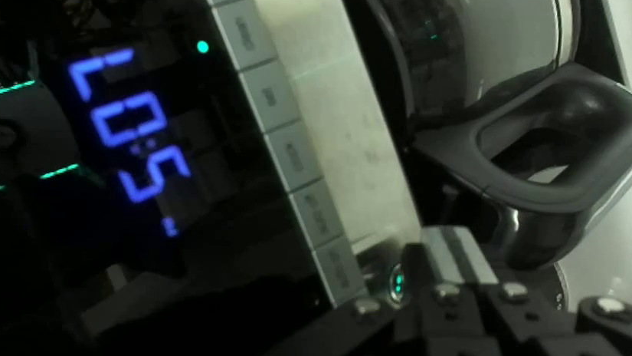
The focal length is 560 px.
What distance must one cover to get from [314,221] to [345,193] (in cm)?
1.5

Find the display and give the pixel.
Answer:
(133, 125)

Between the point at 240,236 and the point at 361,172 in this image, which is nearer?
the point at 240,236

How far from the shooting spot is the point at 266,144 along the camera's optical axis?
14.6 cm

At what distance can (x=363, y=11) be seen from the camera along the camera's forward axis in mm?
207

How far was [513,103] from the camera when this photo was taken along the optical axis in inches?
9.84

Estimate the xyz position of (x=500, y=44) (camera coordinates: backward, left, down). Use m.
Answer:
(-0.251, -0.083, -0.060)

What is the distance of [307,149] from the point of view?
15.1 centimetres

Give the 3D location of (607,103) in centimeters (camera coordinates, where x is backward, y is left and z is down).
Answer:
(-25.8, -13.7, -3.5)

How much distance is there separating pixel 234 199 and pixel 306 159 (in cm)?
2.2

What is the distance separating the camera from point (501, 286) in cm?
13.0

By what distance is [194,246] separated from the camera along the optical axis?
0.460 feet

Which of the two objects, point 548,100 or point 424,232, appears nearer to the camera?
point 424,232

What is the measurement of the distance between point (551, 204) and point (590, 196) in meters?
0.024

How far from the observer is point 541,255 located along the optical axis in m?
0.204

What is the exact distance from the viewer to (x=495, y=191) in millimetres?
199

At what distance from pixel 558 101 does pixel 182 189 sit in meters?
0.197

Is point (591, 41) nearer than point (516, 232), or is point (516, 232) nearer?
point (516, 232)
